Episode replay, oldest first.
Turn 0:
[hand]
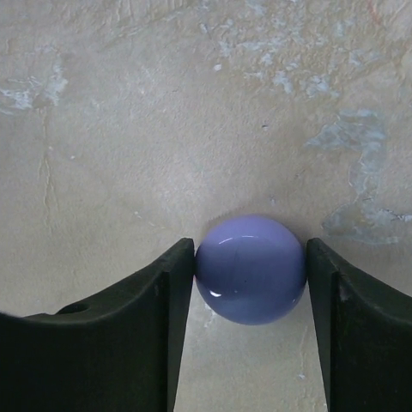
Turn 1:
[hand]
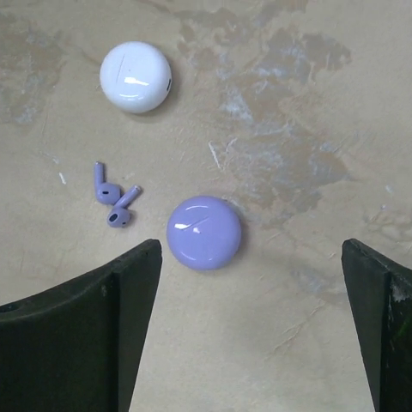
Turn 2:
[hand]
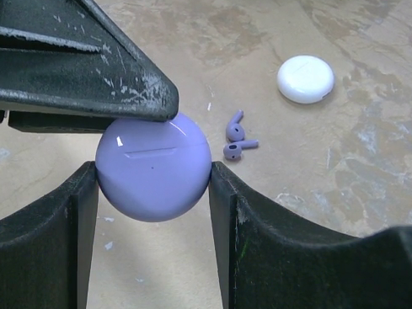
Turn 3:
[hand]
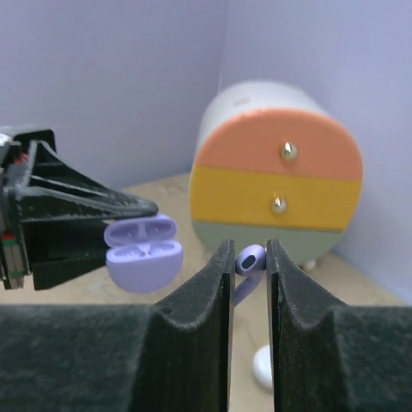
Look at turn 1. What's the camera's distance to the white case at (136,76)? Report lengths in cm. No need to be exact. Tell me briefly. The white case at (136,76) appears at a camera distance of 23 centimetres.
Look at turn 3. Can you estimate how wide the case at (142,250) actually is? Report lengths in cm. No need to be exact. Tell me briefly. The physical width of the case at (142,250) comes out to 5 centimetres.
